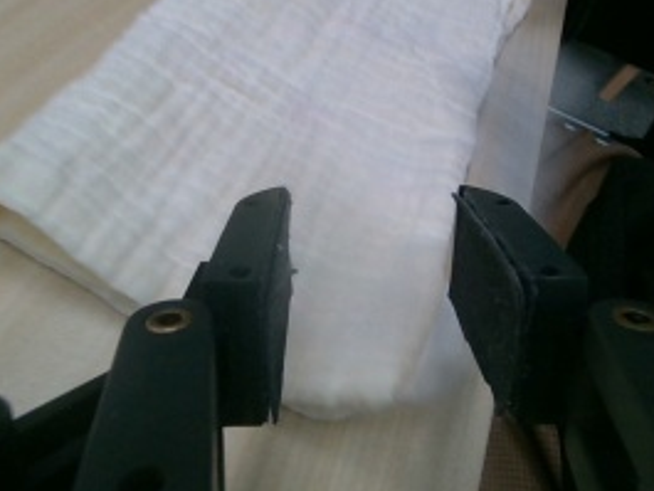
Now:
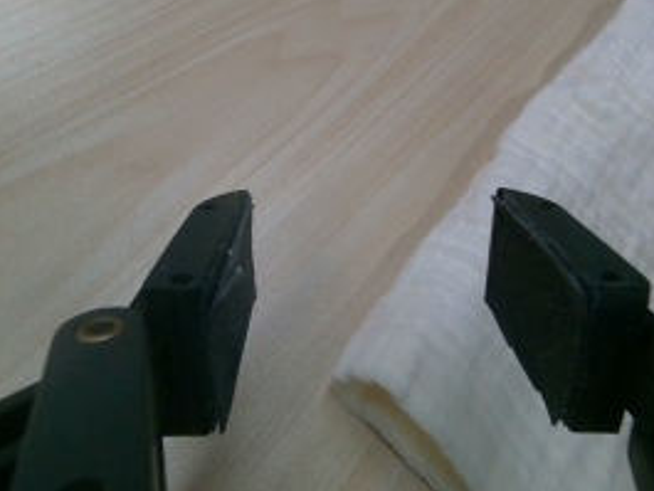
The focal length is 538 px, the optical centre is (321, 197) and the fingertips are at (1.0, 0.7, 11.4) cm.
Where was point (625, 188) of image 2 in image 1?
[252, 37]
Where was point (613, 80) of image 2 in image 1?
out of view
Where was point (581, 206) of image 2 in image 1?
[205, 51]
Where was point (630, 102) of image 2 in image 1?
out of view
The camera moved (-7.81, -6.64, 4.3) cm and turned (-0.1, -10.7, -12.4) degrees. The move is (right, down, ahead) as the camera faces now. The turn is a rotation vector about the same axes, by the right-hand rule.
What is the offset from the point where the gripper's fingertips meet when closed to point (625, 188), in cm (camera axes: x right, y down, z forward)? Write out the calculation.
Match in image 1: (252, 37)
Lens distortion: small
With the camera's turn undone = (252, 37) rotated by (0.1, 10.7, 12.4) degrees = (388, 36)
Disparity in x = 388 − 625 = -237 px
Pixels from centre = 388 − 321 = 67 px
Depth = (focal length × move right − pixels from centre × move ahead) / disparity = (538 × (-7.81) − 67 × 4.3) / (-237) = (-4201.78 − 288.1) / (-237) = -4489.88 / (-237) = 18.9 cm
Right of the camera = (x − centre x) × depth / focal length = (625 − 321) × 18.9 / 538 = 10.7 cm
Down from the camera = (y − centre y) × depth / focal length = (188 − 197) × 18.9 / 538 = -0.3 cm
Offset = (right, down, depth) − fingertips = (10.7, -0.3, 18.9) − (1.0, 0.7, 11.4) = (9.7, -1.0, 7.5) cm
Between the fingers? no
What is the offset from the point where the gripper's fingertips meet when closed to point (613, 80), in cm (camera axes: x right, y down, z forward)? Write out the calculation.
Match in image 1: out of view, so can't triangulate
Depth by eye ≈ 20.6 cm
Right of the camera ≈ 11.3 cm
Down from the camera ≈ -4.6 cm
Offset = (right, down, depth) − fingertips = (11.3, -4.6, 20.6) − (1.0, 0.7, 11.4) = (10.3, -5.3, 9.2) cm
Between the fingers? no
